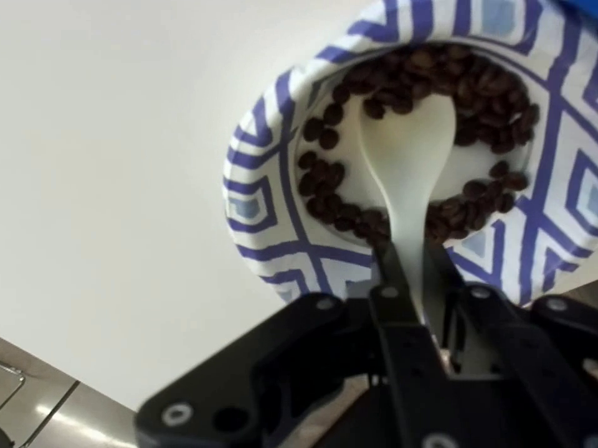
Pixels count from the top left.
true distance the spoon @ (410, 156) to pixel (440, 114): 0.02 meters
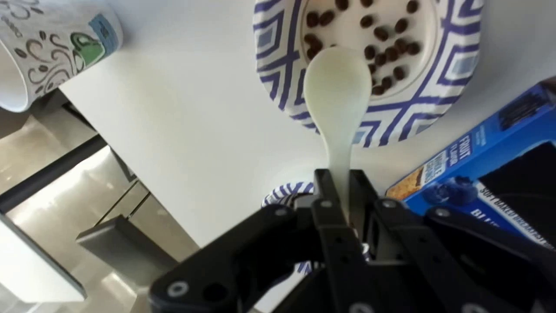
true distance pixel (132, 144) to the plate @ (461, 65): 0.40 meters
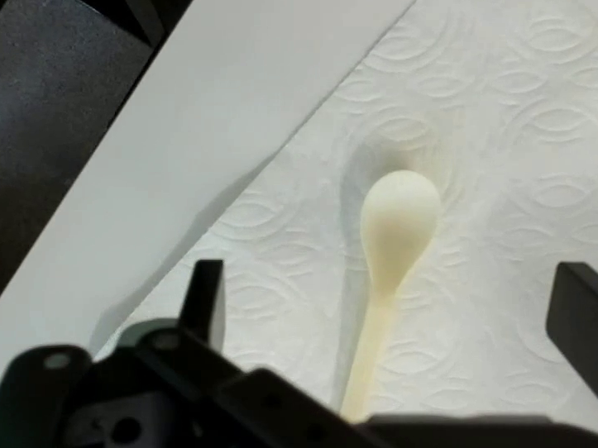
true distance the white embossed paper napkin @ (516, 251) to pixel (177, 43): 0.19 meters
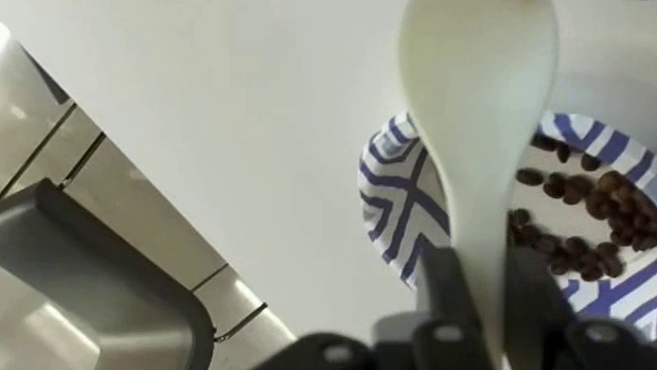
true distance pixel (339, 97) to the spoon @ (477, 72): 0.19 meters
